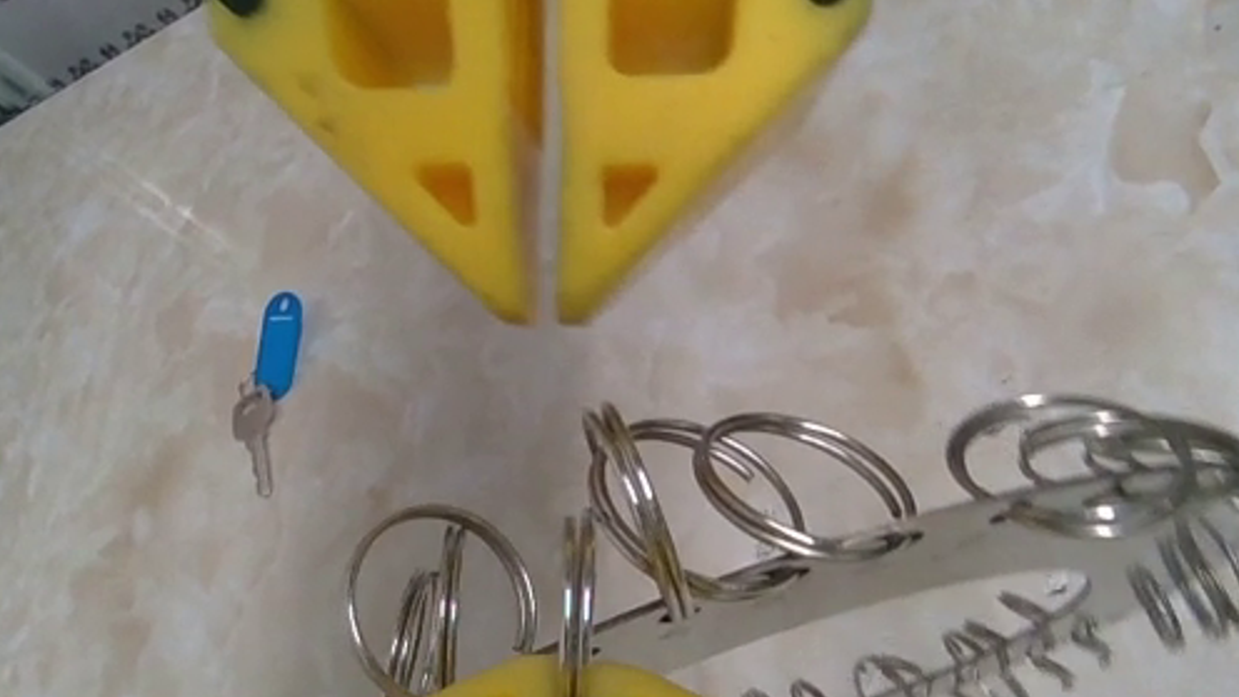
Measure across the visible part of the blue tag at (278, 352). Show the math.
True size ≈ 4.5 cm
Endpoints: (272, 393), (287, 294)
Size in pixels = √((287 − 272)² + (393 − 294)²) = 100 px
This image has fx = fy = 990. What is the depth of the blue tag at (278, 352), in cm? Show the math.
Depth = focal length × true size / size in pixels = 990 × 4.5 / 100 = 44.5 cm
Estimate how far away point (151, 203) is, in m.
0.55
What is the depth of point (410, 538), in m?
0.36
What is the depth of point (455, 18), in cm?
8.1
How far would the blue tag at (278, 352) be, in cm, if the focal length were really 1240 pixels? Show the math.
Depth = focal length × true size / size in pixels = 1240 × 4.5 / 100 = 55.8 cm
